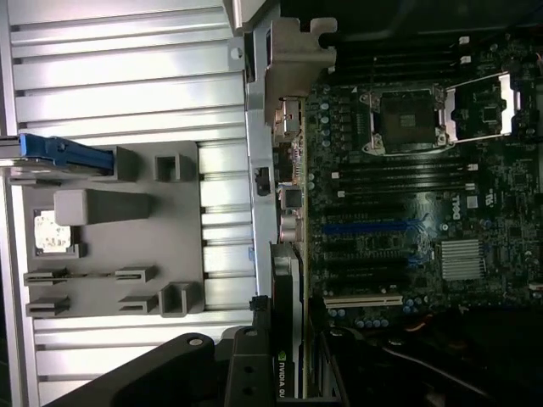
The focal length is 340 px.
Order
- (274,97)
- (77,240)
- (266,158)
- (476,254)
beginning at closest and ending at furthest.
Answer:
(274,97)
(266,158)
(476,254)
(77,240)

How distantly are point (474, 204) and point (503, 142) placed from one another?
7.6 centimetres

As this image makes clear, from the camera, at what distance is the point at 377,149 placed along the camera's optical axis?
1.220 ft

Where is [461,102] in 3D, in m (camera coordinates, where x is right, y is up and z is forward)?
(0.213, 0.118, 0.369)

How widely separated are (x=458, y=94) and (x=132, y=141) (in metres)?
0.382

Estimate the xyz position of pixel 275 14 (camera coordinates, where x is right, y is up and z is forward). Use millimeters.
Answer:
(3, 141, 242)

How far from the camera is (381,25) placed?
0.348 m

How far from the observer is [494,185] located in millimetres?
369

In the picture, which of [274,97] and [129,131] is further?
[129,131]

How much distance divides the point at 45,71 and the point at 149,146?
0.541 feet

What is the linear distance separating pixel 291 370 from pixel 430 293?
0.971 feet

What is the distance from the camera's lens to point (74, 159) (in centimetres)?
29.7

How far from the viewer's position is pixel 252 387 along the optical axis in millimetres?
76

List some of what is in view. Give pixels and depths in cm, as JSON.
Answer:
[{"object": "motherboard", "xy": [407, 170], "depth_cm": 37.1}, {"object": "gpu", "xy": [286, 339], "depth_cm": 13.7}]

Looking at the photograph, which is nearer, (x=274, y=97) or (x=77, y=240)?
(x=274, y=97)

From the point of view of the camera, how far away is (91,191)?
26.9 cm

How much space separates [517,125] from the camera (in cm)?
36.5

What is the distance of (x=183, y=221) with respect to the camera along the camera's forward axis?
0.400 metres
